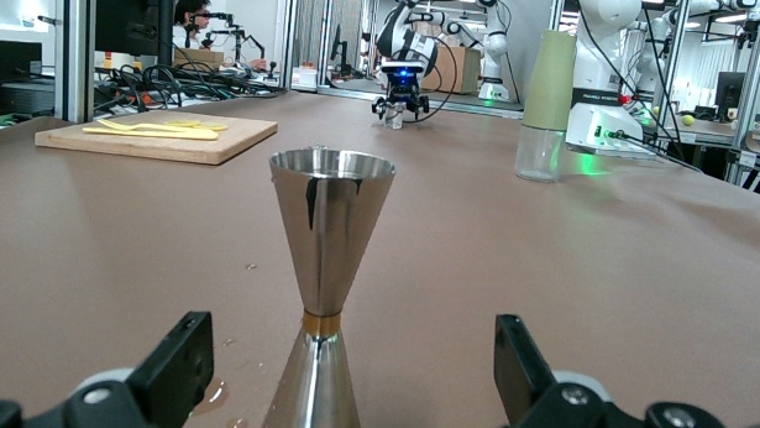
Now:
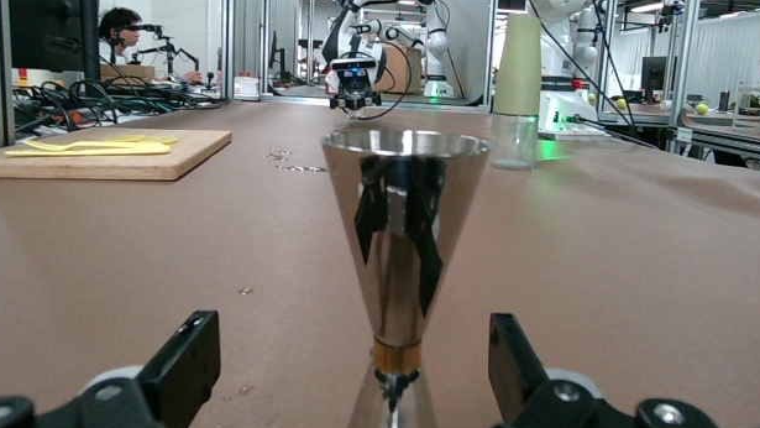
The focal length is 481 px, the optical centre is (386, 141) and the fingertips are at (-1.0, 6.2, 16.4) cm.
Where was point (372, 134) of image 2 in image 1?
[314, 154]
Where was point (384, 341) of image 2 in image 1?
[311, 311]
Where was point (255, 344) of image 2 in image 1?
[246, 309]
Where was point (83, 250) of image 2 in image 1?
[131, 219]
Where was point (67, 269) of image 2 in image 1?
[116, 233]
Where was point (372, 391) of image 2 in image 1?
[299, 348]
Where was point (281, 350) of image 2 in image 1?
[265, 315]
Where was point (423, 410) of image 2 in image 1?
[337, 365]
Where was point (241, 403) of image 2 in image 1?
[222, 350]
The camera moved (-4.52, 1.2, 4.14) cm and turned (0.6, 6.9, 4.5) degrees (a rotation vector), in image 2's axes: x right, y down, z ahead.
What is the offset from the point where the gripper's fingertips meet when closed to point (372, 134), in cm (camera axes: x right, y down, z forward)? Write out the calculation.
Match in image 1: (314, 154)
Lens distortion: small
Without the rotation = (314, 154) rotated by (-0.6, -6.9, -4.5) degrees = (255, 168)
Disparity in x = 255 - 372 = -117 px
Pixels from centre = 255 - 386 = -131 px
Depth = (focal length · move right - pixels from centre · move ahead) / disparity = (481 · (-4.52) - (-131) · 4.14) / (-117) = (-2174.12 - (-542.34)) / (-117) = -1631.78 / (-117) = 13.9 cm
Right of the camera = (x - centre x) · depth / focal length = (372 - 386) · 13.9 / 481 = -0.4 cm
Down from the camera = (y - centre y) · depth / focal length = (134 - 141) · 13.9 / 481 = -0.2 cm
From the fingertips = (right, down, depth) - fingertips = (-0.4, -0.2, 13.9) - (-1.0, 6.2, 16.4) = (0.6, -6.4, -2.5) cm
Would the fingertips close on that exact spot? no
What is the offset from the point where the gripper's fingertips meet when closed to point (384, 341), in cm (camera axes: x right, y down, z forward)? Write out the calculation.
Match in image 1: (311, 311)
Lens distortion: small
Without the rotation = (311, 311) rotated by (-0.6, -6.9, -4.5) degrees = (264, 329)
Disparity in x = 264 - 384 = -120 px
Pixels from centre = 264 - 386 = -122 px
Depth = (focal length · move right - pixels from centre · move ahead) / disparity = (481 · (-4.52) - (-122) · 4.14) / (-120) = (-2174.12 - (-505.08)) / (-120) = -1669.04 / (-120) = 13.9 cm
Right of the camera = (x - centre x) · depth / focal length = (384 - 386) · 13.9 / 481 = -0.1 cm
Down from the camera = (y - centre y) · depth / focal length = (341 - 141) · 13.9 / 481 = 5.8 cm
From the fingertips = (right, down, depth) - fingertips = (-0.1, 5.8, 13.9) - (-1.0, 6.2, 16.4) = (0.9, -0.4, -2.5) cm
Would the fingertips close on that exact spot? maybe
